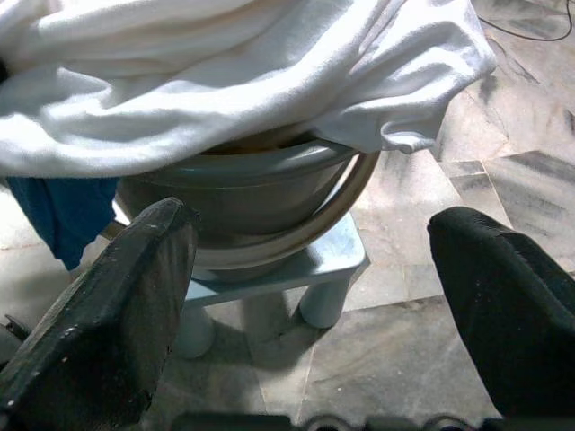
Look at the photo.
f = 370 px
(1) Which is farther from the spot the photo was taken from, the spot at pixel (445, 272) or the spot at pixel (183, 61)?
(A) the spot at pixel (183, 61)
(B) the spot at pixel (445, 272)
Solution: (A) the spot at pixel (183, 61)
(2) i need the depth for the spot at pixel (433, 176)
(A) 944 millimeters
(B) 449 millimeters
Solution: (A) 944 millimeters
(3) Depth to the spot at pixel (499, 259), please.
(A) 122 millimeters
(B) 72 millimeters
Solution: (B) 72 millimeters
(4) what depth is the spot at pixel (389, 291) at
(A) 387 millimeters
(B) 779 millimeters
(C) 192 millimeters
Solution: (B) 779 millimeters
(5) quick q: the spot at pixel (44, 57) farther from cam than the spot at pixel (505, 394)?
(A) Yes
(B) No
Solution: (A) Yes
